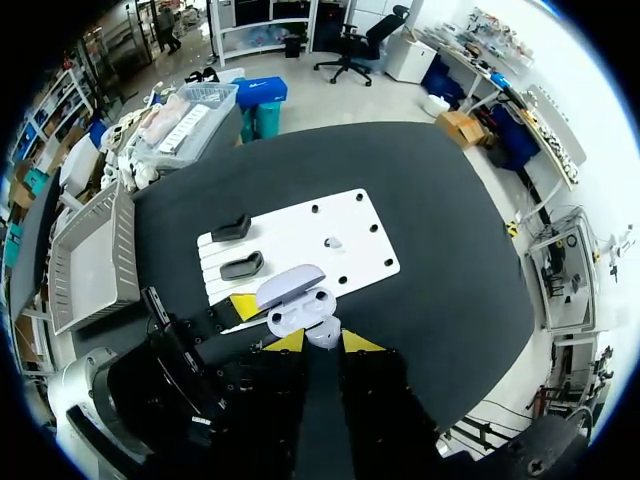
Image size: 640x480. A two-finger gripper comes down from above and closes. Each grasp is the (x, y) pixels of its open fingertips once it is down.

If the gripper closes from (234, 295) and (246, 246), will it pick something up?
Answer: No

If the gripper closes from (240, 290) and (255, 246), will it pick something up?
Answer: No

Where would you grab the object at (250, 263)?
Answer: [[240, 255], [250, 286]]

